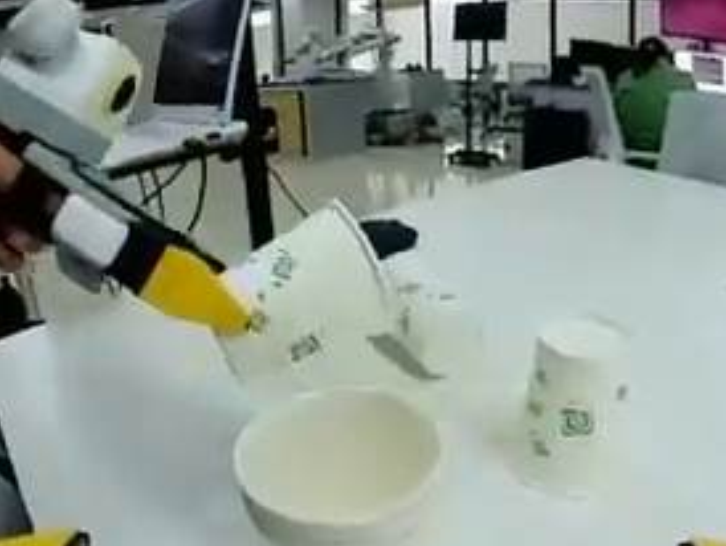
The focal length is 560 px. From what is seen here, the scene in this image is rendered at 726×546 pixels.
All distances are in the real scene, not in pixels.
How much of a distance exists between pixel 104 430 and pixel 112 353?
4.54 inches

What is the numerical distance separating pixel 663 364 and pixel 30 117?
458mm

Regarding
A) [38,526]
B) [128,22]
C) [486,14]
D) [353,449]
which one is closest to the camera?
[353,449]

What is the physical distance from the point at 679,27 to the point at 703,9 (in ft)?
0.612

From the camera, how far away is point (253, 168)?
0.753 metres

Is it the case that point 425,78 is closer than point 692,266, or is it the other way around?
point 692,266

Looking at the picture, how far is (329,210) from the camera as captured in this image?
27.9 cm

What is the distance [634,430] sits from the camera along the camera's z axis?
12.85 inches

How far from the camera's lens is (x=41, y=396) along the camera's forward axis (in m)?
0.391

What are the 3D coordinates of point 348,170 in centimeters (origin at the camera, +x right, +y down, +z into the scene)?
(-12.4, -85.3, 463.4)

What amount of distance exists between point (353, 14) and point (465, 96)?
157.8 cm

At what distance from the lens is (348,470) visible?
0.648 ft

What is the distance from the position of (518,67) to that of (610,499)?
5.390 metres

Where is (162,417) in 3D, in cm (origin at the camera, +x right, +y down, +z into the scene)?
(-14.2, 10.2, 36.9)

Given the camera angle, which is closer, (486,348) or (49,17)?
(49,17)

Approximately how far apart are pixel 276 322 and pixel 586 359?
0.153 meters

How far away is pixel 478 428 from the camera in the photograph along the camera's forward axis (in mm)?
346

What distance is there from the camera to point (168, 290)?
234 millimetres

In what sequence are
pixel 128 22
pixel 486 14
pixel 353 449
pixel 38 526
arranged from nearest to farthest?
pixel 353 449
pixel 38 526
pixel 486 14
pixel 128 22

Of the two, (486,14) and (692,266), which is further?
(486,14)

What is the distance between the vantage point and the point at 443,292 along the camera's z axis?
1.319ft

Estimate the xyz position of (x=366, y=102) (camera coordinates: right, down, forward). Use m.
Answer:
(0.033, -1.629, 5.164)

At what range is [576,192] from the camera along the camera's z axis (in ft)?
2.980
